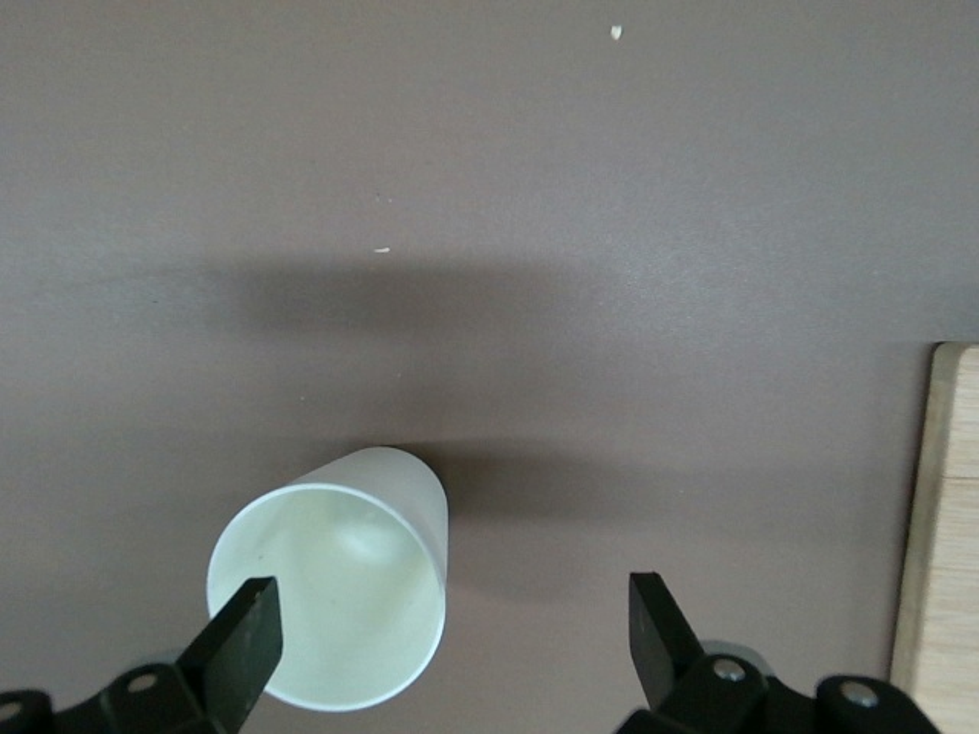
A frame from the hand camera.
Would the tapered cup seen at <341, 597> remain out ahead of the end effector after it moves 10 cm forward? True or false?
False.

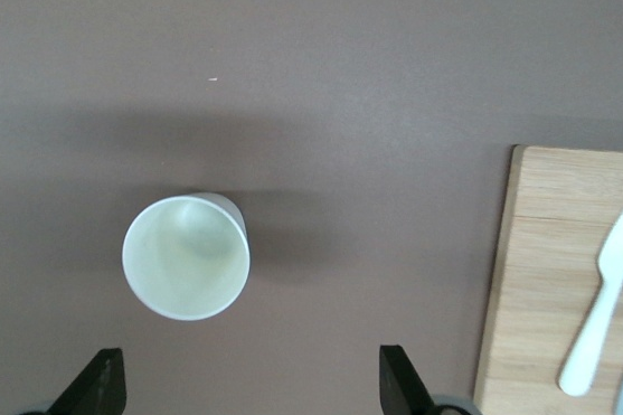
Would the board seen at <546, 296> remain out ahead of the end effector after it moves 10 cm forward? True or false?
True.

